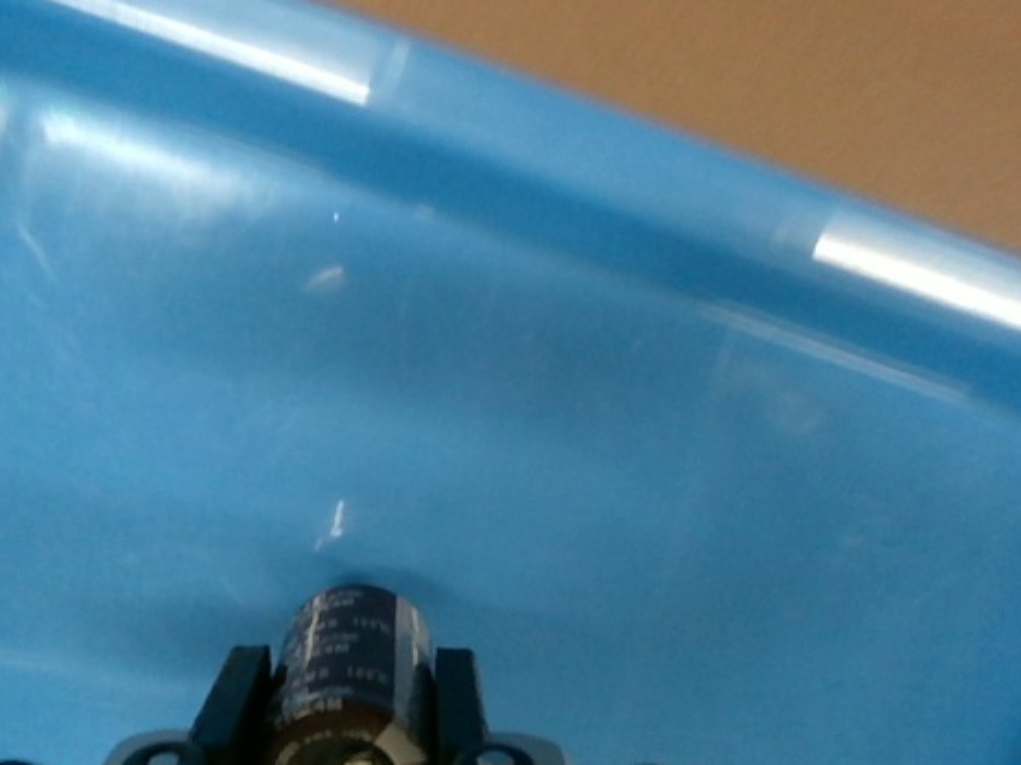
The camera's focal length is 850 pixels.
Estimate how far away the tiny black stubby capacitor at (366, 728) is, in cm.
13.8
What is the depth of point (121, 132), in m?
0.16
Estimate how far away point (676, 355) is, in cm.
17.2
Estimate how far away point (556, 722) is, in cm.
19.0
